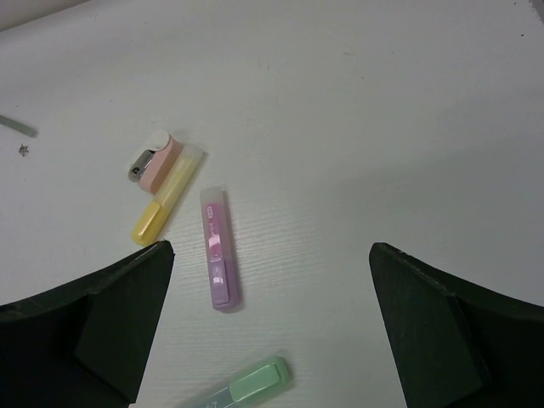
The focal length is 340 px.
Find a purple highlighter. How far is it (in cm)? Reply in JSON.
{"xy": [222, 269], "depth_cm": 29.5}
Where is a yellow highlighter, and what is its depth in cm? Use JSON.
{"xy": [151, 221], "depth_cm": 33.2}
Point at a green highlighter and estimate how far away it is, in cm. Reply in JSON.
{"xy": [253, 386], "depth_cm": 25.4}
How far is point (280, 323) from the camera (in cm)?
27.9
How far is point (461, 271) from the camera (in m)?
0.255
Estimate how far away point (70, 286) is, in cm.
9.3
